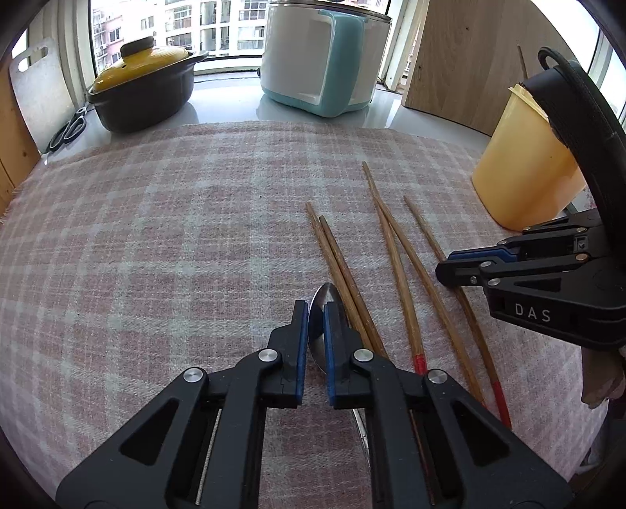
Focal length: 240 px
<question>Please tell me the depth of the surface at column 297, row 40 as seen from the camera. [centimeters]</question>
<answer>19.4 centimeters.</answer>
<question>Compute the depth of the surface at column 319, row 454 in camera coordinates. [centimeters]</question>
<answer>9.0 centimeters, roughly.</answer>
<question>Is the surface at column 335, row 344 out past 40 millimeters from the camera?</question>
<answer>yes</answer>
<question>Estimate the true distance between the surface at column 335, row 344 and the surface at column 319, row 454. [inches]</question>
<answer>Roughly 2.8 inches in a straight line.</answer>
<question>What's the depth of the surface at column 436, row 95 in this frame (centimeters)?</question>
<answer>About 33.7 centimeters from the camera.</answer>
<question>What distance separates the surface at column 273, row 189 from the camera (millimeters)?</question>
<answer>Approximately 184 millimeters.</answer>
